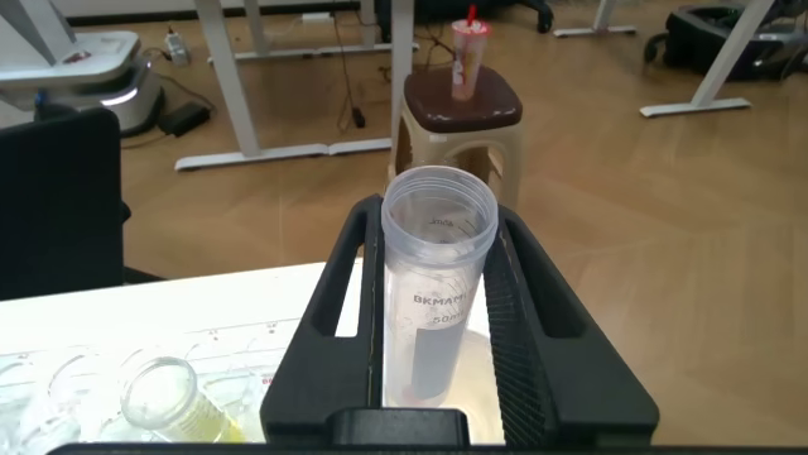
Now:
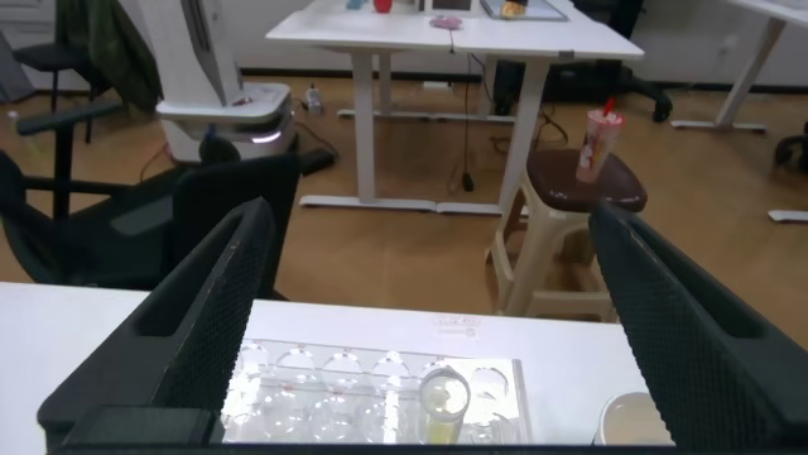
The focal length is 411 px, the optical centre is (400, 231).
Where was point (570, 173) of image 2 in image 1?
[445, 93]
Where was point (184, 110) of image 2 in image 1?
[1, 76]
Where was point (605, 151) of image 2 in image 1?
[475, 63]
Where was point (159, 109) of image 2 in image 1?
out of view
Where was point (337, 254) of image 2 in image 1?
[226, 217]
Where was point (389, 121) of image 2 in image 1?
[267, 63]
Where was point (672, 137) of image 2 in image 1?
[555, 46]
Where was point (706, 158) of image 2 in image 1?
[586, 64]
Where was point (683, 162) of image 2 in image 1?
[566, 70]
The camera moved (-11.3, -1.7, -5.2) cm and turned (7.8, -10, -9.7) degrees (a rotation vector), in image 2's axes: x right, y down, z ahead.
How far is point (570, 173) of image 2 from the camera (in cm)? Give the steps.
Same point in image 1: (445, 93)
Lens distortion: small
With the camera's turn undone = (445, 93) rotated by (-7.8, 10, 9.7) degrees = (535, 164)
Parallax in x = 535 - 570 = -35 px
Pixels from centre = 535 - 400 = 135 px
Depth = (focal length * move right - pixels from centre * move ahead) / parallax = (411 * (-11.3) - 135 * (-5.2)) / (-35) = (-4644.3 - (-702)) / (-35) = -3942.3 / (-35) = 112.6 cm
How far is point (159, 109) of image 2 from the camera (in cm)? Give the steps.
Same point in image 1: out of view, so can't triangulate
Depth by eye ~ 187.4 cm
